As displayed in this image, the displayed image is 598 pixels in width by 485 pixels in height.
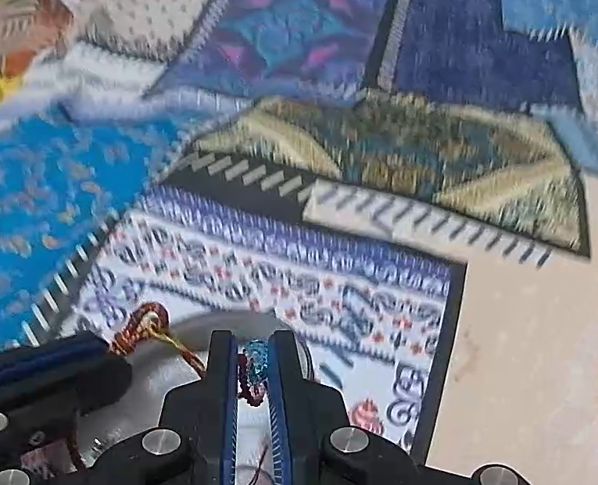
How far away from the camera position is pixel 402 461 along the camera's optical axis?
7.7cm

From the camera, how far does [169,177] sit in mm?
256

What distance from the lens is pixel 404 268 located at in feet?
0.73

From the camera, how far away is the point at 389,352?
19.9 cm

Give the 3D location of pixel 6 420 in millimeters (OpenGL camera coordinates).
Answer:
(-71, -45, -98)

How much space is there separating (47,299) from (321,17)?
0.38 meters

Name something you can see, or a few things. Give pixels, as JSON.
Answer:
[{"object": "plate", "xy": [177, 376]}]

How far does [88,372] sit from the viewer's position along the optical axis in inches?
4.89

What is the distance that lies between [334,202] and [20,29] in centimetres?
93.9

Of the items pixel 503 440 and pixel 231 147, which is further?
pixel 231 147

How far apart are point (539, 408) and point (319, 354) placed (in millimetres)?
101

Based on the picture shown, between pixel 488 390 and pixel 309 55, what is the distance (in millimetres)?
348

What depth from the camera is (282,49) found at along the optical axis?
0.45m

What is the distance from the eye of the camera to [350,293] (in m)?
0.22

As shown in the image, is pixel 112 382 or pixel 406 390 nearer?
pixel 112 382

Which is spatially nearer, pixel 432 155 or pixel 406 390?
pixel 406 390

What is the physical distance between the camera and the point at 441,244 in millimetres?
233

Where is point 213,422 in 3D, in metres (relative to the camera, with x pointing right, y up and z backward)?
(-0.015, -0.034, -0.086)
